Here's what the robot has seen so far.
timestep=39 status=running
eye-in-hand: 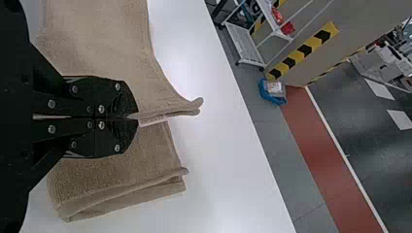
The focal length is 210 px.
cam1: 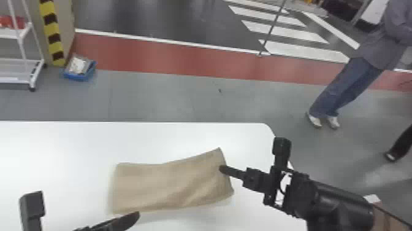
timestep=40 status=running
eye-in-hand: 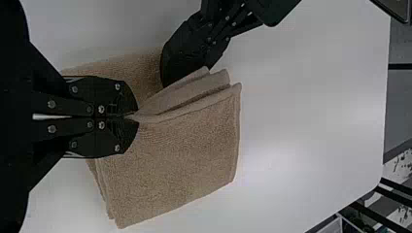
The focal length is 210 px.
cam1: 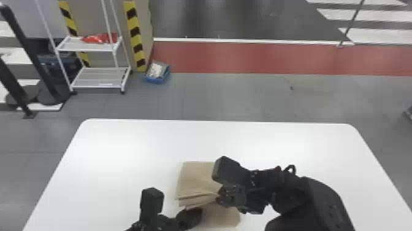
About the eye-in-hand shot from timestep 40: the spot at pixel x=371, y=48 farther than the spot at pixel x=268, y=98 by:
0.08 metres
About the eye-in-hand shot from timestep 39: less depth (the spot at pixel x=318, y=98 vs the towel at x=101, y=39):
The towel at x=101, y=39
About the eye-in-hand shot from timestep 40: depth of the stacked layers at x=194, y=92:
0.25 metres
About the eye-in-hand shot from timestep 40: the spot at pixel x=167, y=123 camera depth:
0.25 metres
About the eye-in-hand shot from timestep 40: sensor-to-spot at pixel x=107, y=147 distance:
0.16 metres
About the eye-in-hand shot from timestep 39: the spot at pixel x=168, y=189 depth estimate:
0.29 metres
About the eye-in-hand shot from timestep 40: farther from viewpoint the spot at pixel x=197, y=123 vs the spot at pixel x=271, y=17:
The spot at pixel x=197, y=123
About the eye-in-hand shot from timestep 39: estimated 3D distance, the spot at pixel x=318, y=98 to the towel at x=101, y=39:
3.16 metres
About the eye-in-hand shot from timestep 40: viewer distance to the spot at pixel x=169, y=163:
0.28 metres
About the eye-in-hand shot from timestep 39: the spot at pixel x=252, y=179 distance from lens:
0.40 metres
